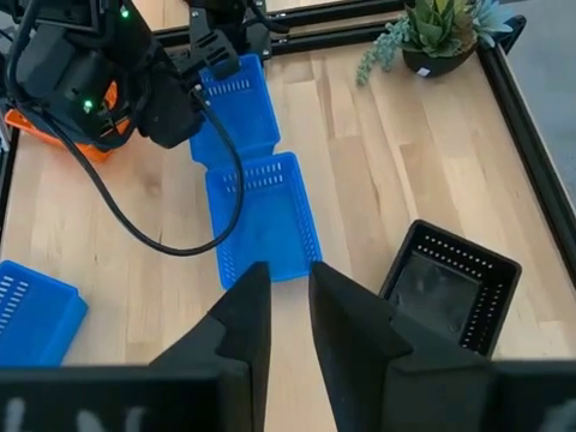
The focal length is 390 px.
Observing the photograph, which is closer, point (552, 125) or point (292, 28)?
point (292, 28)

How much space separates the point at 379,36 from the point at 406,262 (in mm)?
361

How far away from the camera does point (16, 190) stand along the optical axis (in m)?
0.540

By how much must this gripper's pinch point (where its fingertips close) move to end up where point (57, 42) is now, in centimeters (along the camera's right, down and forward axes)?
(-16.3, -14.1, 14.9)

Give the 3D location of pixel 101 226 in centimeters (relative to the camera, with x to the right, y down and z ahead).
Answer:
(-25.7, 1.4, 51.4)

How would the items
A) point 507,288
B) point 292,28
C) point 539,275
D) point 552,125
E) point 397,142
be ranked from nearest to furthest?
point 507,288
point 539,275
point 397,142
point 292,28
point 552,125

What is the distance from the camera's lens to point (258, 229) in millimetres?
503

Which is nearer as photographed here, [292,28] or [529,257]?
[529,257]

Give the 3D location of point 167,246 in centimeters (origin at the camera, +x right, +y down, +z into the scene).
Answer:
(-14.5, 3.7, 45.8)

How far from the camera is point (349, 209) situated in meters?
0.514

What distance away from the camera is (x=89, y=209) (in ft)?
1.720

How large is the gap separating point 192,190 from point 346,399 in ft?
1.575

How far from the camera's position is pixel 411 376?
56 mm

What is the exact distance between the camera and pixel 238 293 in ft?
0.273

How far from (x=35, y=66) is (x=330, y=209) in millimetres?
360

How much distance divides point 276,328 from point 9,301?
0.338 meters

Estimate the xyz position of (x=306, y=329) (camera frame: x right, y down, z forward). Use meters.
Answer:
(0.021, 0.132, 0.458)

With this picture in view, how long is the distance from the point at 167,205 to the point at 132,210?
0.049m

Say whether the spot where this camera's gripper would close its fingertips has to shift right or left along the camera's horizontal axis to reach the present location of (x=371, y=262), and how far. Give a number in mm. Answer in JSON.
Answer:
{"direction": "right", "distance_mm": 100}

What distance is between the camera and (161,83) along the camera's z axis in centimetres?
34.4

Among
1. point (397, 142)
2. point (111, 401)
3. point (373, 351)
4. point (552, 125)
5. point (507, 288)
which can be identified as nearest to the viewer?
point (111, 401)

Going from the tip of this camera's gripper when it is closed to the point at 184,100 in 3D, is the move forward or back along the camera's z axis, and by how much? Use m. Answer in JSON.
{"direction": "forward", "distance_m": 0.248}

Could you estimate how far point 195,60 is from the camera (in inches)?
15.39

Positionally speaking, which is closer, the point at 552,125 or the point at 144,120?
the point at 144,120

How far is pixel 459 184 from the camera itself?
0.522 meters

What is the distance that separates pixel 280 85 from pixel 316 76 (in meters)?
0.057

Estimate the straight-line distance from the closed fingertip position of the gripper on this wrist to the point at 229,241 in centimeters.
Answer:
39.3
